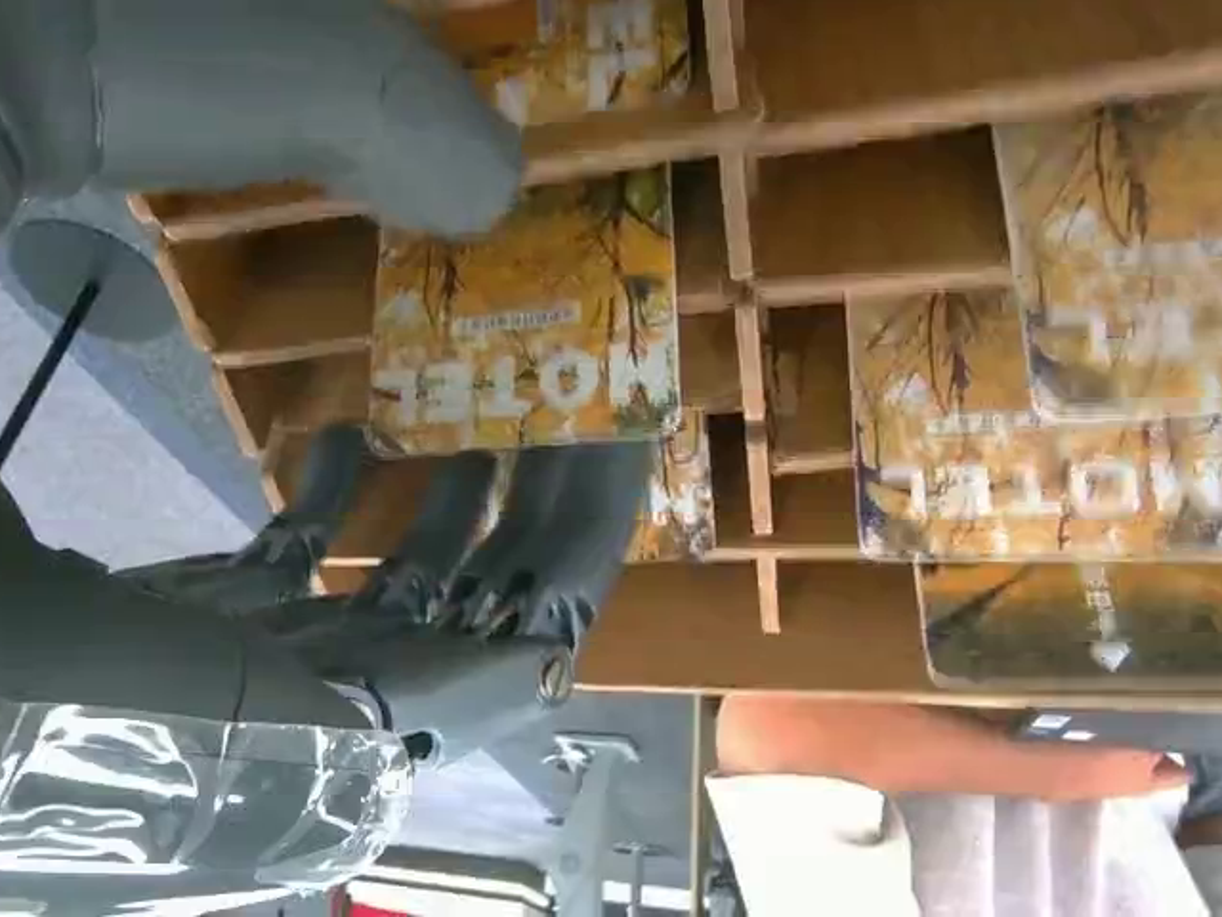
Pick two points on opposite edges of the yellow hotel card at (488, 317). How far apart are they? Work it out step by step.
True span: about 5.3 cm
Edge pixels: (373, 326), (674, 303)
Apparent span = sqrt((674 - 373)^2 + (326 - 303)^2) = 302 px
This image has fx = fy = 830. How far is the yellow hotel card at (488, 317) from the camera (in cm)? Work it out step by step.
Distance = focal length * true span / apparent span = 830 * 5.3 / 302 = 14.6 cm
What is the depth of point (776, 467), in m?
0.146
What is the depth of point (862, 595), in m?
0.173
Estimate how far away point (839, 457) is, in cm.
14.2
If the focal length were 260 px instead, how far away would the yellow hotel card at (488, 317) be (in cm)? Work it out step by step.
Distance = focal length * true span / apparent span = 260 * 5.3 / 302 = 4.6 cm
